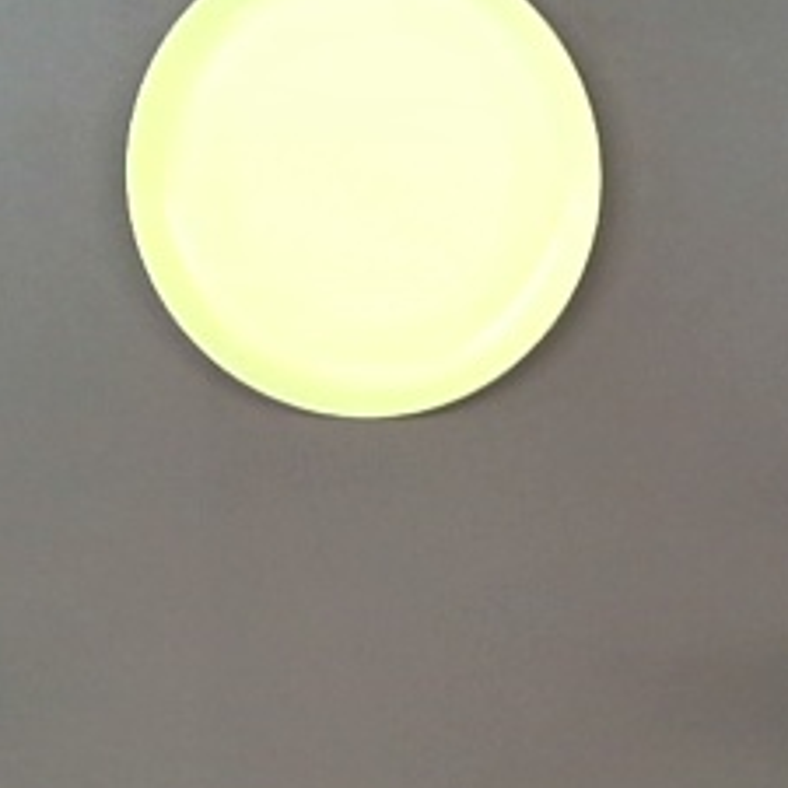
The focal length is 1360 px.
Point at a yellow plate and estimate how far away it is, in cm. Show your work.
Position in the image: (362, 145)
Edges: (127, 173), (597, 173)
Apparent span = 597 - 127 = 470 px
Real span ≈ 18.5 cm
Distance from the camera = focal length × real span / apparent span = 1360 × 18.5 / 470 = 53.5 cm
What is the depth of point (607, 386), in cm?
56.4
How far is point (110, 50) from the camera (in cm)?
53.5
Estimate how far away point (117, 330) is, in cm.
56.2
